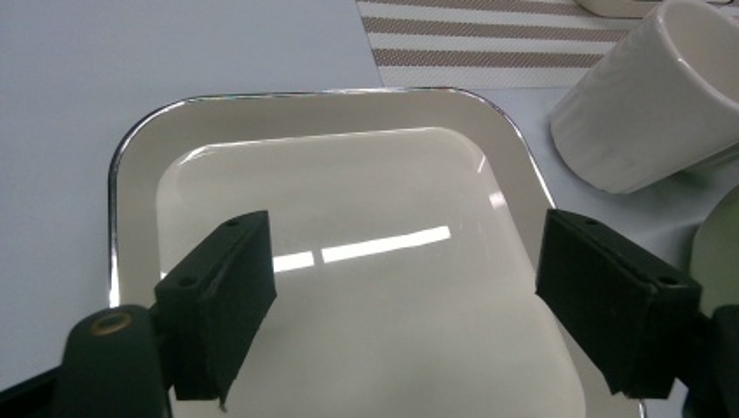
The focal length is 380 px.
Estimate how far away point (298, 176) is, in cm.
14.8
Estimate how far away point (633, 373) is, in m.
0.069
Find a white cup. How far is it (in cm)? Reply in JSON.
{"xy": [645, 117], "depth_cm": 15.1}
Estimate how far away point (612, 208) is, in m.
0.190
